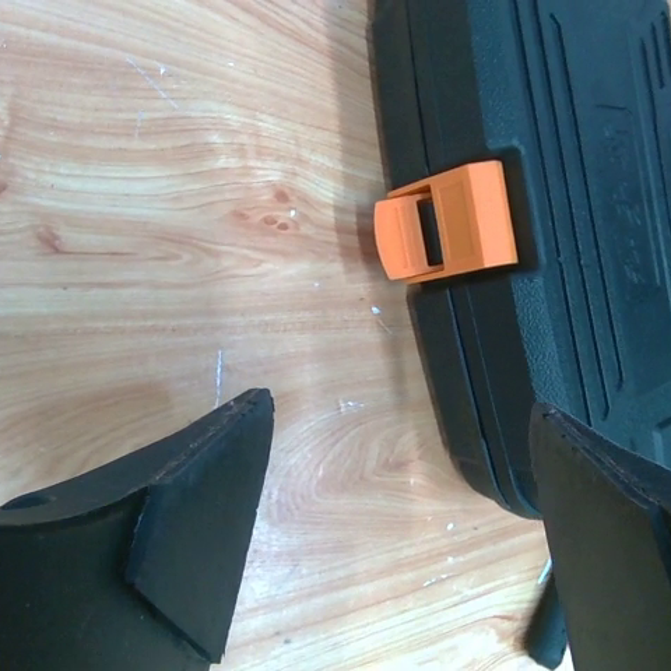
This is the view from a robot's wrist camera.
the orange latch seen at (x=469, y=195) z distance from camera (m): 0.189
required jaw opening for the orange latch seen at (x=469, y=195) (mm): 36
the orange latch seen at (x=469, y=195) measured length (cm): 5.1
